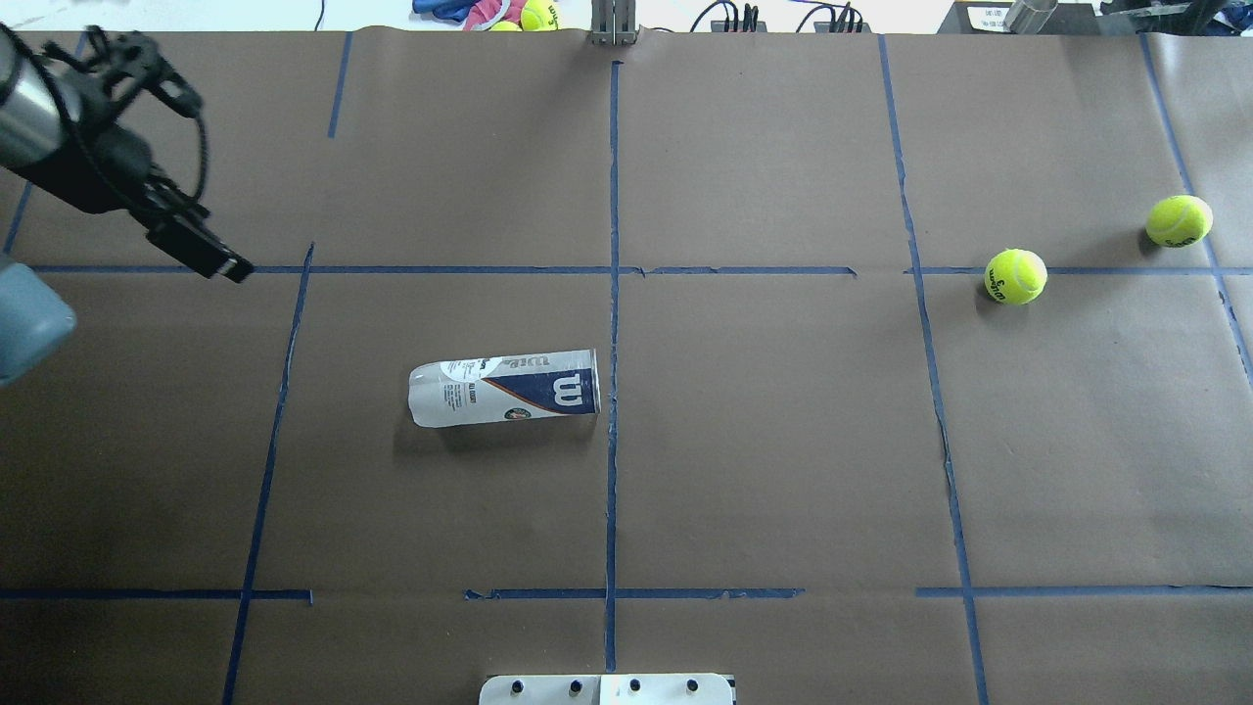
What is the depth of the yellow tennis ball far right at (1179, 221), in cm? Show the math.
Edges: (1179, 194), (1179, 248)
Physical span ≈ 6.8 cm
Span in the image = 248 − 194 = 54 px
Focal length ≈ 680 px
Depth = focal length × physical span ÷ span in the image = 680 × 6.8 ÷ 54 = 85.6 cm
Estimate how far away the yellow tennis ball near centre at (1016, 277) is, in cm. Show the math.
Edges: (1016, 249), (1016, 305)
Physical span ≈ 6.8 cm
Span in the image = 305 − 249 = 56 px
Depth = focal length × physical span ÷ span in the image = 680 × 6.8 ÷ 56 = 82.6 cm
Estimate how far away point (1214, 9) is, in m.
1.118
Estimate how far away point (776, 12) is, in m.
1.197
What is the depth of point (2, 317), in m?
0.427
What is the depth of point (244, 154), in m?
0.957
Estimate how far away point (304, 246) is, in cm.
90.1
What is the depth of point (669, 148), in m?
0.972
